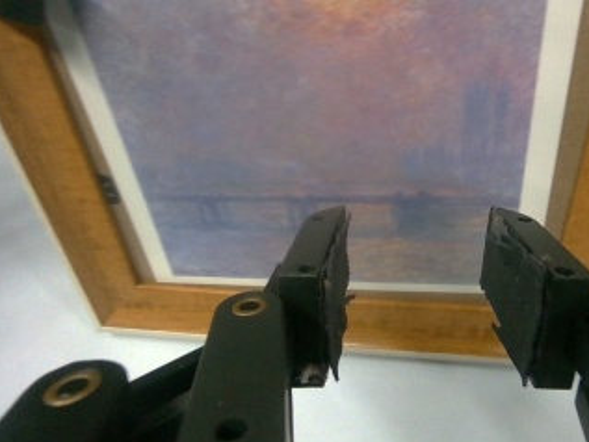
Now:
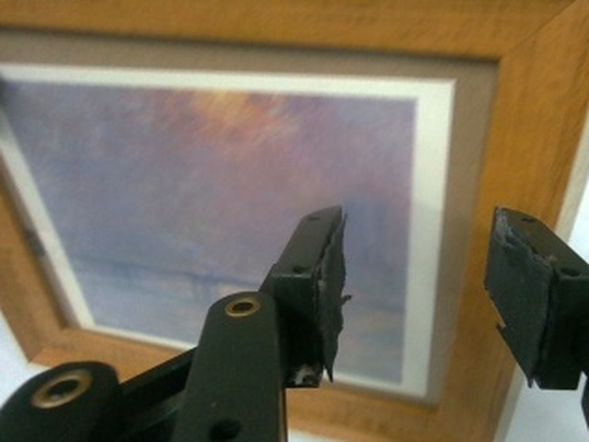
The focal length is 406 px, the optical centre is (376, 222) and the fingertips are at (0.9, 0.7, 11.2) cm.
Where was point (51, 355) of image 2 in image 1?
[124, 316]
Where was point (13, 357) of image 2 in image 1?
[84, 322]
